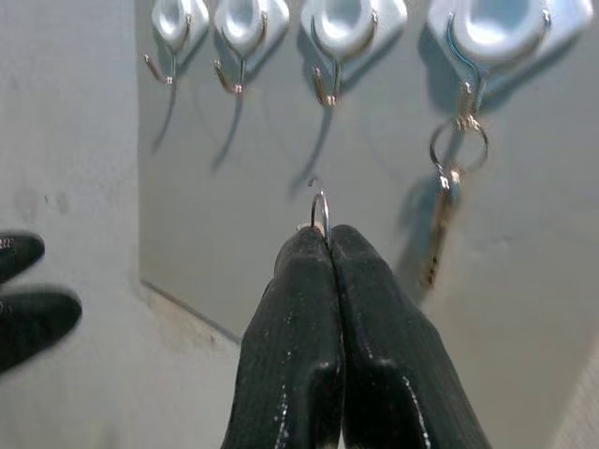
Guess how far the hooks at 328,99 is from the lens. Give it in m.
Looks like 0.180 metres.

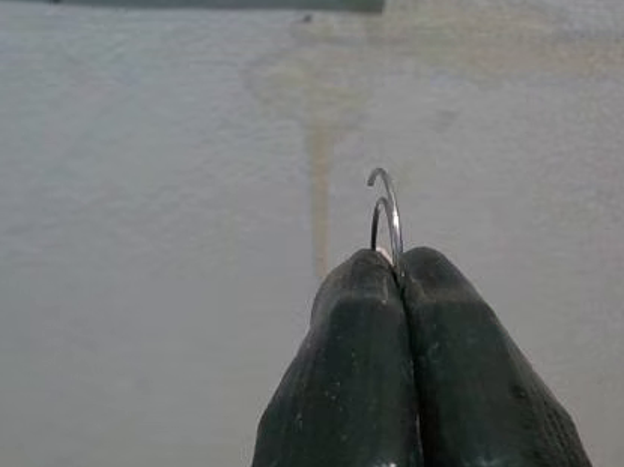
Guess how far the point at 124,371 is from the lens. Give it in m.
Looks like 0.374 metres.

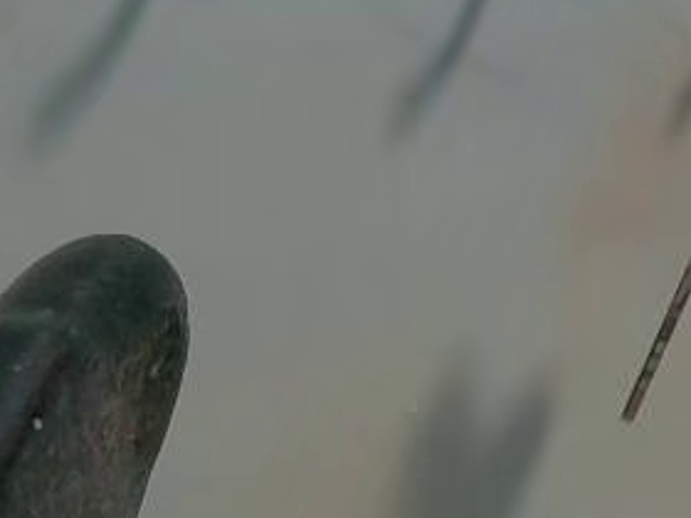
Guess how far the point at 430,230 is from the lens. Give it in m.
Looks like 0.198 metres.

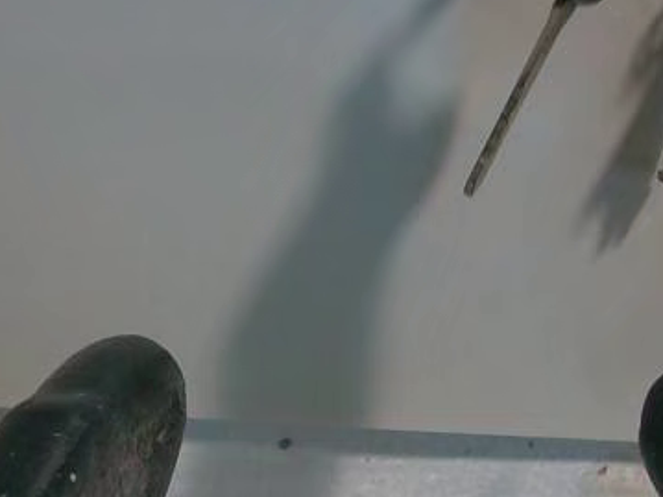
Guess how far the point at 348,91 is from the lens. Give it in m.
Looks like 0.191 metres.

